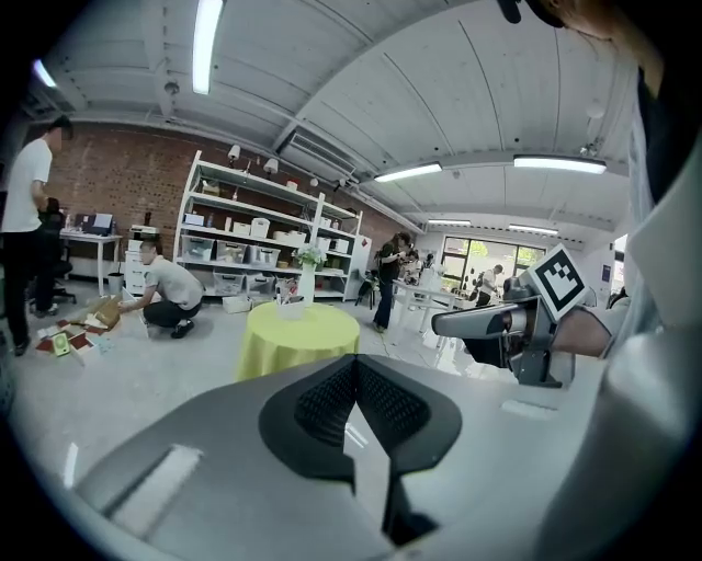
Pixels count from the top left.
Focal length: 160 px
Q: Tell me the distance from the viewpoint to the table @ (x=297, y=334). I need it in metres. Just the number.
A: 0.55
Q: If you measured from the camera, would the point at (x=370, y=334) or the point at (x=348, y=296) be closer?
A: point at (x=370, y=334)
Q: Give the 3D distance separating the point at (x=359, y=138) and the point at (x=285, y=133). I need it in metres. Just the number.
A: 1.10
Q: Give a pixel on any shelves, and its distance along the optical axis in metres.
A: (x=225, y=204), 1.79 m
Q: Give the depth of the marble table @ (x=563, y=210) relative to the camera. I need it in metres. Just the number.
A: Marble table not visible.
